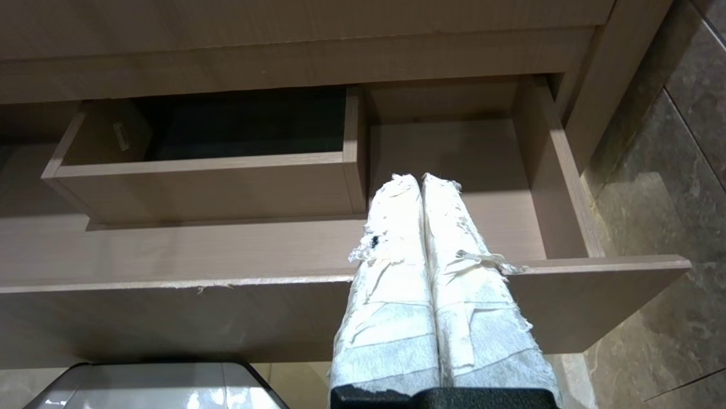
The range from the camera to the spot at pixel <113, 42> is 0.506 m.
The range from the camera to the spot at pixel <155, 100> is 0.833 m.
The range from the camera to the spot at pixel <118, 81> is 0.562 m.
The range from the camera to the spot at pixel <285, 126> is 0.847 m.
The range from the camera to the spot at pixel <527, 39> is 0.499 m.
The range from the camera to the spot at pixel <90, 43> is 0.509 m.
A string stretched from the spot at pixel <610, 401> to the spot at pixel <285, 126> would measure 0.762 m.
